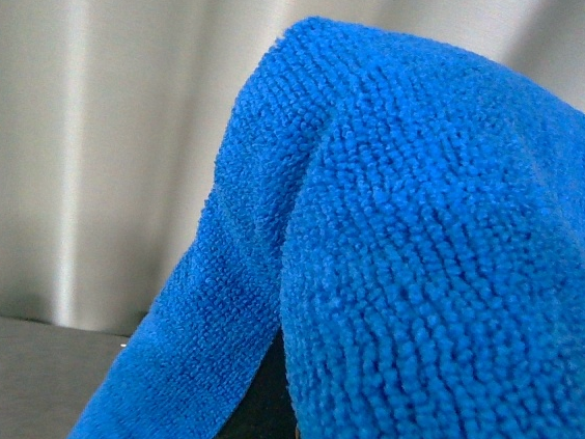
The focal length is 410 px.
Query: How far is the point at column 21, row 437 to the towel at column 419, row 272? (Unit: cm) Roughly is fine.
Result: They're about 53 centimetres apart.
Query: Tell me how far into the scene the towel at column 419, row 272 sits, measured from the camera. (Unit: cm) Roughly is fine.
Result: Maybe 6 centimetres.
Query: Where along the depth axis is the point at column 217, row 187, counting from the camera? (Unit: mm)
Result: Looks like 91 millimetres.
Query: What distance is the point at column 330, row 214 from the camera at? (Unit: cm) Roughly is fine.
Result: Depth: 6 centimetres.
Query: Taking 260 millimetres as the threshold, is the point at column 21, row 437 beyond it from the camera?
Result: Yes
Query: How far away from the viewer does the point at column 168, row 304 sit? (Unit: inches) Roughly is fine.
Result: I'd say 4 inches.
